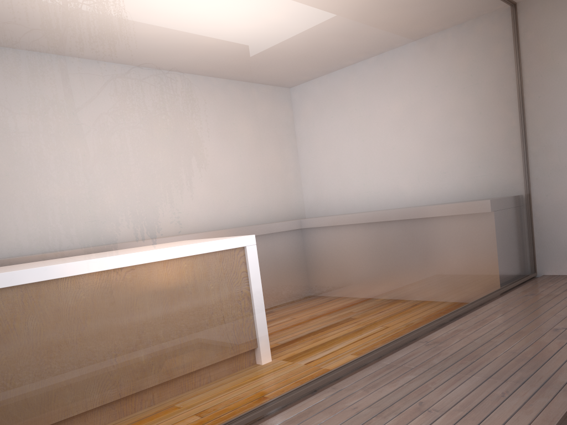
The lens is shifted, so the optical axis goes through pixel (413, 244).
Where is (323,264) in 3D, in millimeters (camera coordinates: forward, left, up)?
(2297, 447, -103)

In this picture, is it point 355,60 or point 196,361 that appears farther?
point 355,60

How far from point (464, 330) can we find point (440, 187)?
0.96 meters

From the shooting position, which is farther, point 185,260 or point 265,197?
point 265,197

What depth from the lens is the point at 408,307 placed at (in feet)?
9.28

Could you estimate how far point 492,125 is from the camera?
12.3 ft

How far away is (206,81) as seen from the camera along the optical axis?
1.84 meters

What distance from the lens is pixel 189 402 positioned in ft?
5.76

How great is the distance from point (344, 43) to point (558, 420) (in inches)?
81.3

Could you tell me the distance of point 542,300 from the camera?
3394 mm

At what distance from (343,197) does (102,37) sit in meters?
1.18

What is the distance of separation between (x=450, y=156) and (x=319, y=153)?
1.20m

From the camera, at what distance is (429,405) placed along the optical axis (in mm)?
1896

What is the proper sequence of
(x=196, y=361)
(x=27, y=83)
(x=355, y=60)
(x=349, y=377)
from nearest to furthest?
(x=27, y=83) < (x=196, y=361) < (x=349, y=377) < (x=355, y=60)

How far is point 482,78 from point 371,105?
1370 mm

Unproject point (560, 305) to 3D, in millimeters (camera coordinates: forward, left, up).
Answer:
(3181, -1006, -422)

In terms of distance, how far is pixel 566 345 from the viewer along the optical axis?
240 centimetres

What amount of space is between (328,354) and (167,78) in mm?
1398

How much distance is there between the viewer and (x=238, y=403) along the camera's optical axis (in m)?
1.92

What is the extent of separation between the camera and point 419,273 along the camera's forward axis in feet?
9.60

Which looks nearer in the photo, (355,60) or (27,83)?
(27,83)

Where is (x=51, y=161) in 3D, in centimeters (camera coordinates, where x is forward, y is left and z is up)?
(143, 112, 25)

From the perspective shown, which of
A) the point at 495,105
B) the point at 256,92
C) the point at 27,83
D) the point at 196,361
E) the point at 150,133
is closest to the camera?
the point at 27,83
